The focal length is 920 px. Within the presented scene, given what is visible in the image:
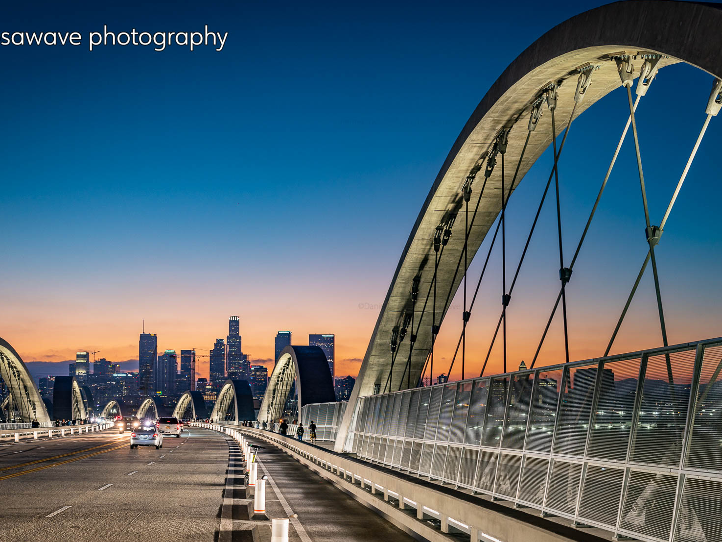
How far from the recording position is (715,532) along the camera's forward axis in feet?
22.9

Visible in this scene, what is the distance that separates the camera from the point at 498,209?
30.4 meters

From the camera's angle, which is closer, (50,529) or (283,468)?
(50,529)

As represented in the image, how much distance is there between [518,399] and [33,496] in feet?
39.9

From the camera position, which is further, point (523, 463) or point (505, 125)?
point (505, 125)

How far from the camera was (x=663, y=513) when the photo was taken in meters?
7.84

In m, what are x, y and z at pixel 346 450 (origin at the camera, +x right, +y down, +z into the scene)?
(-0.57, 7.22, 37.23)

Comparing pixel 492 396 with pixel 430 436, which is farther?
pixel 430 436

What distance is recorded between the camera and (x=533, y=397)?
12.0 meters

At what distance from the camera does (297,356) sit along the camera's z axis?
246 ft

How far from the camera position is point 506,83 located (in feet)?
76.6

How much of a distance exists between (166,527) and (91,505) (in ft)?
12.8

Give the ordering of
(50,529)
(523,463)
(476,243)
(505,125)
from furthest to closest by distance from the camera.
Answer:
(476,243) → (505,125) → (50,529) → (523,463)

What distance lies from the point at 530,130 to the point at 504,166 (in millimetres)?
4403

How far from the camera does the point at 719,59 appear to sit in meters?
10.8

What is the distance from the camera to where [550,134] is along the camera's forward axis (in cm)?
2591

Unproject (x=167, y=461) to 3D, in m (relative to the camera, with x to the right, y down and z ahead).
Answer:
(-7.57, 7.46, 36.36)

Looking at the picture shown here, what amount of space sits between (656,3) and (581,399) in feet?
20.2

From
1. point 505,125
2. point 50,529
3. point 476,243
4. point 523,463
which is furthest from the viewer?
point 476,243

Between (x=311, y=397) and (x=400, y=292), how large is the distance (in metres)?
36.8

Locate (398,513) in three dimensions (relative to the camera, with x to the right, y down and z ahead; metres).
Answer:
(0.63, 4.05, 15.37)

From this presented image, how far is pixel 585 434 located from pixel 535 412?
177 cm

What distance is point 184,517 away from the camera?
53.4ft
